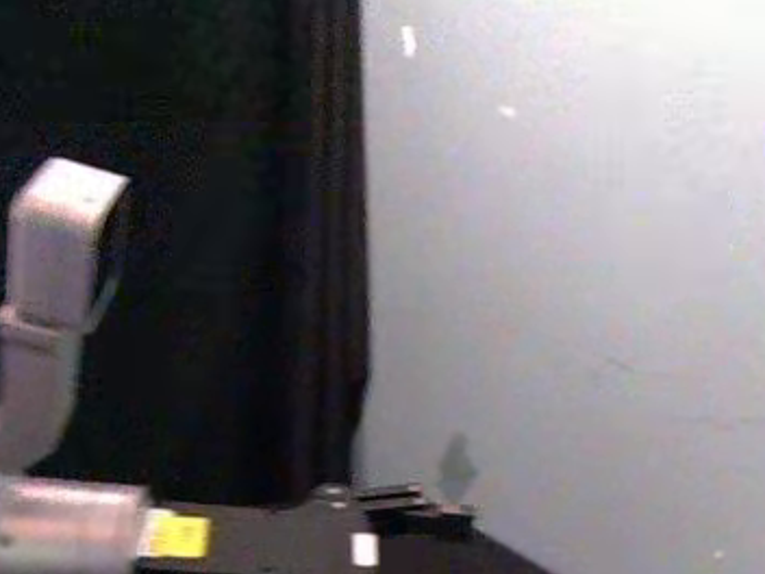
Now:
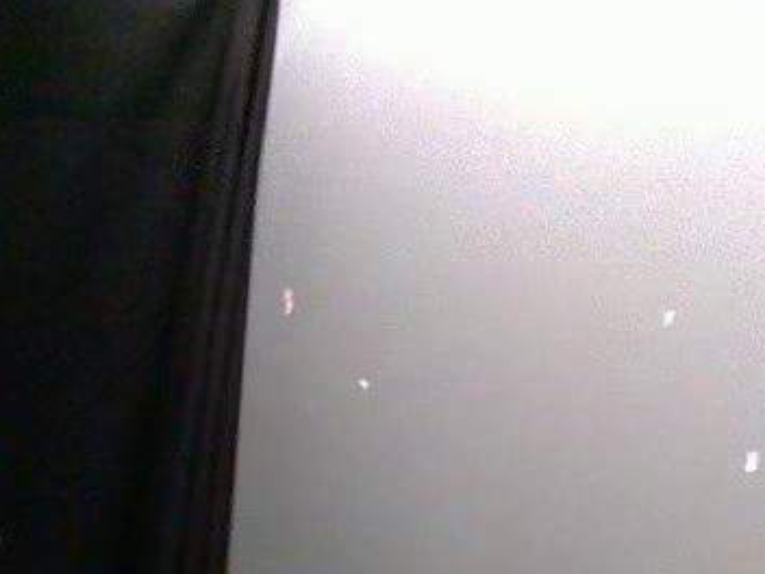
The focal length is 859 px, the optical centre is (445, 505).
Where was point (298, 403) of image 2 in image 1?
[432, 154]
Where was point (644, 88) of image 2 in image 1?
out of view
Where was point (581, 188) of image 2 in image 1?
out of view
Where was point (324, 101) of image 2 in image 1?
out of view
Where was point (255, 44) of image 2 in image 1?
out of view
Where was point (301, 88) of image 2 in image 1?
out of view
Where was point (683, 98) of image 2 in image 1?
out of view
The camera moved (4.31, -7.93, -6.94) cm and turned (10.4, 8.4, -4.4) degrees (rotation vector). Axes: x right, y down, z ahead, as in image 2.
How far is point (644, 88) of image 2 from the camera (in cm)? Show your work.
Same point in image 1: out of view, so can't triangulate
Estimated depth ≈ 57.7 cm
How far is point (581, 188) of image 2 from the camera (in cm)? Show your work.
Same point in image 1: out of view, so can't triangulate
Estimated depth ≈ 62.1 cm
